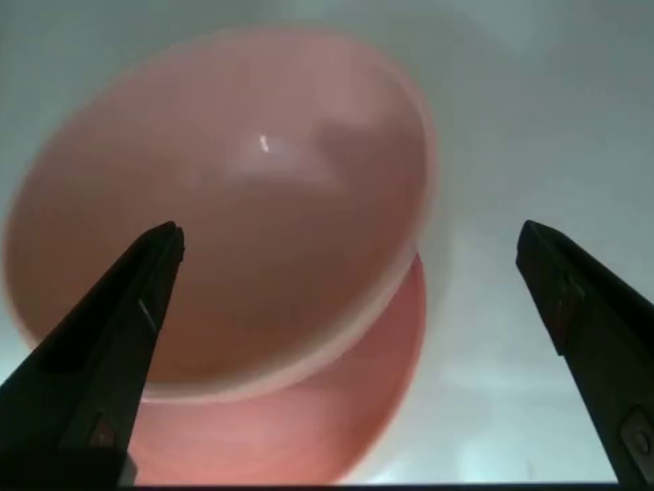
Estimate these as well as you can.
How much distance separates the camera from the spot at (451,116) in mm? Just the number.
=> 232
The spot at (559,77): more than 500 mm from the lens or not? Write 1 for yes and 0 for no.
=> 0
Out of the spot at (638,51) and the spot at (480,464), which is closer in?
=> spot at (480,464)
Can you estimate how far the spot at (480,464) is from the spot at (349,366) in mm? Just the number.
=> 55
Camera-wise, the spot at (601,419) or the spot at (229,456), which is closer?
=> spot at (601,419)
In three-dimensional space, how far apart are the spot at (601,419) and the spot at (638,51) in mm? Just the number.
=> 219
100 mm — is the spot at (349,366) closer than that to the camera? Write 1 for yes and 0 for no.
=> 0
how far is it the spot at (451,116) to the spot at (559,77)
I need it in mm. Just the number.
=> 58
